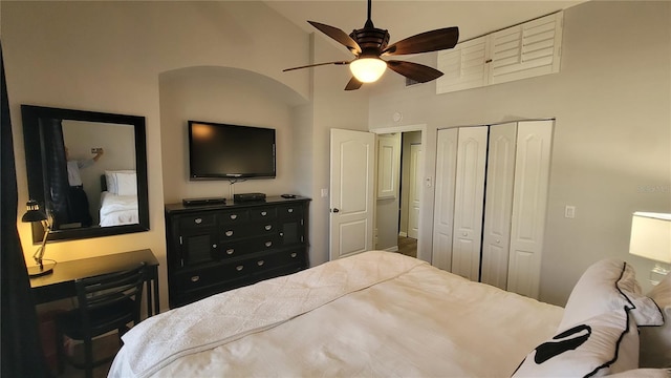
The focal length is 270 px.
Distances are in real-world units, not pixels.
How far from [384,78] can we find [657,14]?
255 centimetres

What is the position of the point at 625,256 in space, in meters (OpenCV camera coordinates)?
(2.40, 0.56, 2.28)

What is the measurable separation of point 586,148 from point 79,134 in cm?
432

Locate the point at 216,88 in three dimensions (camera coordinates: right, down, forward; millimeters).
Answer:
(-1466, -1234, 3387)

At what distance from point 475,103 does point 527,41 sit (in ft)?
2.29

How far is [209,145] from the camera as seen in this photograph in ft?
10.7

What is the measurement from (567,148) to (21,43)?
4487 mm

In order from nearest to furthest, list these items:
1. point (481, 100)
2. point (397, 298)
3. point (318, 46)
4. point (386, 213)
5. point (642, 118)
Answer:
point (397, 298) < point (642, 118) < point (481, 100) < point (318, 46) < point (386, 213)

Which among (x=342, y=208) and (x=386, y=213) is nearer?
(x=342, y=208)

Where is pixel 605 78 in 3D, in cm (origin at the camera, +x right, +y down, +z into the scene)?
(227, -93, 231)

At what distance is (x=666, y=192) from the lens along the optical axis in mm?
2076

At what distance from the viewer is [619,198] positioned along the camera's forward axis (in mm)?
2283

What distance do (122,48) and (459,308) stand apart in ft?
10.8

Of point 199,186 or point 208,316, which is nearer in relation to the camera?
point 208,316

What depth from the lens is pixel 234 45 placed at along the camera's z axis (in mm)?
3035

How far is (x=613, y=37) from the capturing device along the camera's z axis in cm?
226

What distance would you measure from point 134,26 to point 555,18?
3.77 m

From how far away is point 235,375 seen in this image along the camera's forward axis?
106 centimetres

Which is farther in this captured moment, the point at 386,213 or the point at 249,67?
the point at 386,213

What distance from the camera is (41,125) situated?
6.84 feet

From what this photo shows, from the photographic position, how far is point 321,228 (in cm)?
393

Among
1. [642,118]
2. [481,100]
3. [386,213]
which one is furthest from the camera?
[386,213]

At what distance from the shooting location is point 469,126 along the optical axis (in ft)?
10.2
